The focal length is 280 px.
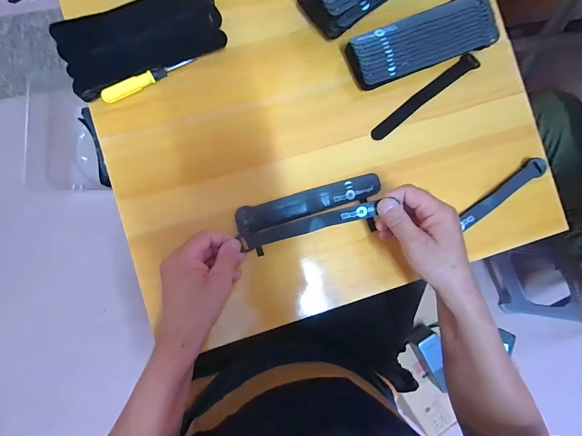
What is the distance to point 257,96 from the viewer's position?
39.0 cm

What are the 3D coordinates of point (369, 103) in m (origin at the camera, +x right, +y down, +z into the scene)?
(0.112, -0.163, 0.402)

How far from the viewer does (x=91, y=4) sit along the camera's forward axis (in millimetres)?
382

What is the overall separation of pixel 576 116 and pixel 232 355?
0.76m

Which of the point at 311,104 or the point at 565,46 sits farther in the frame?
the point at 565,46

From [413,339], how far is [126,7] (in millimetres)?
782

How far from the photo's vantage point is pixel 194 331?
28.6 centimetres

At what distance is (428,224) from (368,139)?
0.16 metres

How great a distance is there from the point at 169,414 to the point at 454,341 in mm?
317

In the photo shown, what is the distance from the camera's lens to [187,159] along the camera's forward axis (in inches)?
14.94

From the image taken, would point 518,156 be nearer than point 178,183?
No

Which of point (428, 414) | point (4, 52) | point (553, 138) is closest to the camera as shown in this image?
point (553, 138)

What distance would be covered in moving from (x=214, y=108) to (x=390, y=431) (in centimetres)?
43.0

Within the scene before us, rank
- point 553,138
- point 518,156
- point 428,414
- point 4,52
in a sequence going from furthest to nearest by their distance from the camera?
point 4,52
point 428,414
point 553,138
point 518,156

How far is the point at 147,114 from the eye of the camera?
1.198 feet

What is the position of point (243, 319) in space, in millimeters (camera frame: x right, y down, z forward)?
(-105, 223, 623)

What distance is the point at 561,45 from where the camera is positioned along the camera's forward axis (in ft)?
1.86

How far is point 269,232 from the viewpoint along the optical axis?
0.37m

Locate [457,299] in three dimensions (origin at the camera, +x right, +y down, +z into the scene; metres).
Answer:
(0.171, 0.084, 0.292)

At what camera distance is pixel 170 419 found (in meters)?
0.28

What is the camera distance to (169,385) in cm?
27.8

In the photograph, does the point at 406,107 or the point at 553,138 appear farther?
the point at 553,138

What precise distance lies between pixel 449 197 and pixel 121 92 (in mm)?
471
